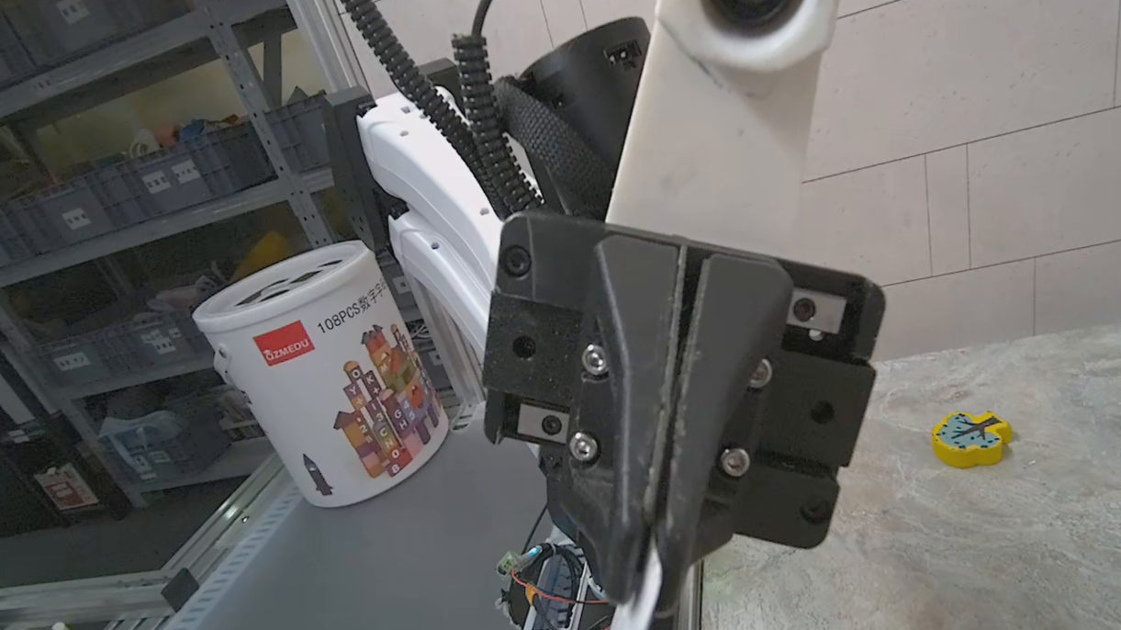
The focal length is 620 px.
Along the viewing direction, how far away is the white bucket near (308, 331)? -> Roughly 23.6 inches.
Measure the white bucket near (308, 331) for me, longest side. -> Roughly 10.4 inches.
